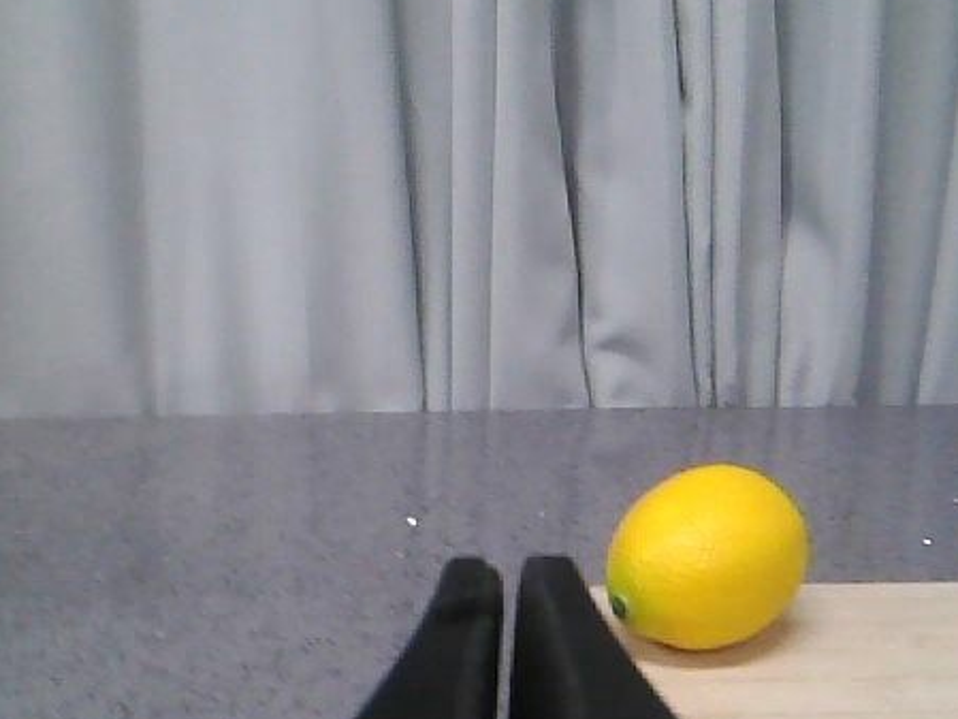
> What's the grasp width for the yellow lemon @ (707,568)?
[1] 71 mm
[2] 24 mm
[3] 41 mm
[1] 71 mm
